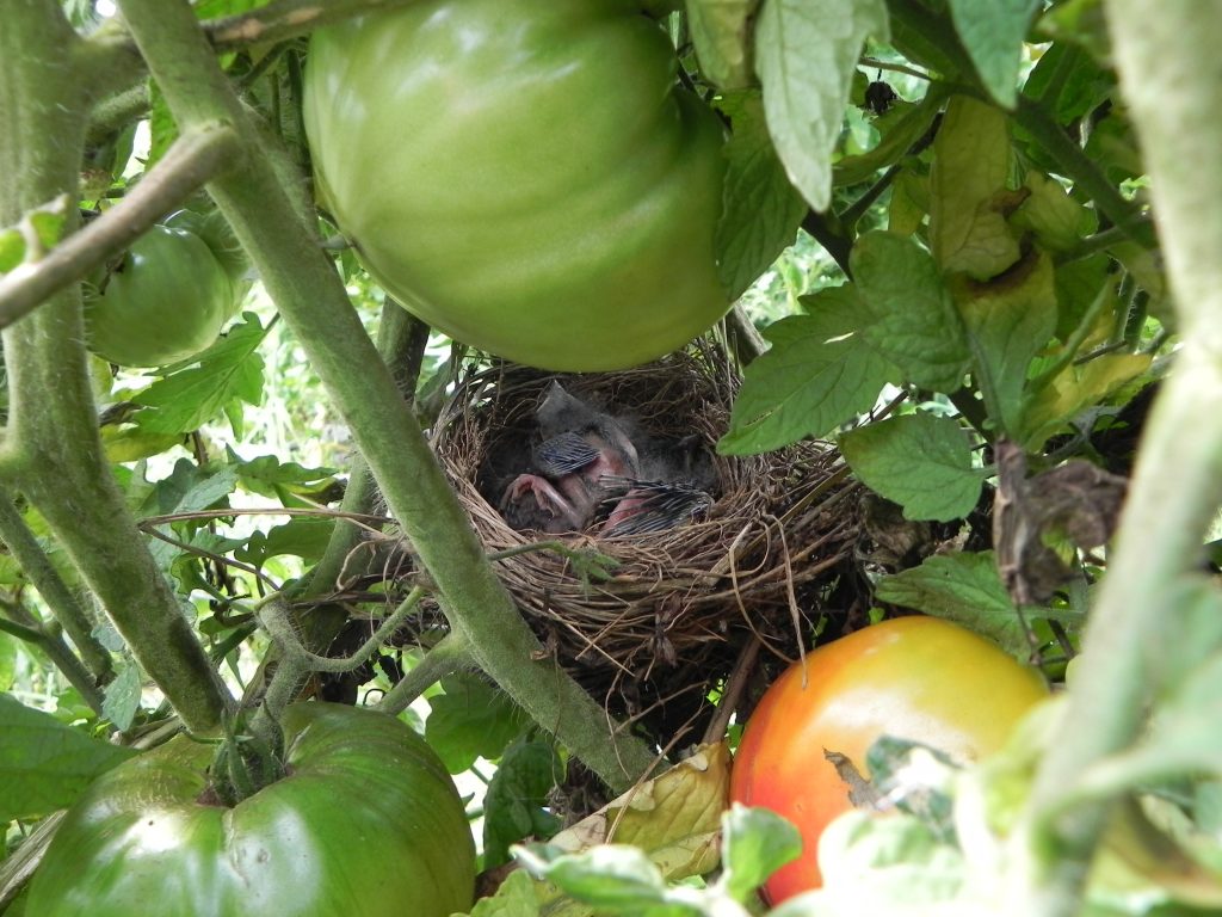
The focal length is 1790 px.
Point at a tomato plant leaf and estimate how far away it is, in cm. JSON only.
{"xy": [752, 199], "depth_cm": 43.3}
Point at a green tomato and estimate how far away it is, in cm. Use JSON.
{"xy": [160, 301], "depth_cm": 55.9}
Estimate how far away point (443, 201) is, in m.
0.420
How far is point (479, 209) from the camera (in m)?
0.420
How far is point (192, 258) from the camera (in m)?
0.567
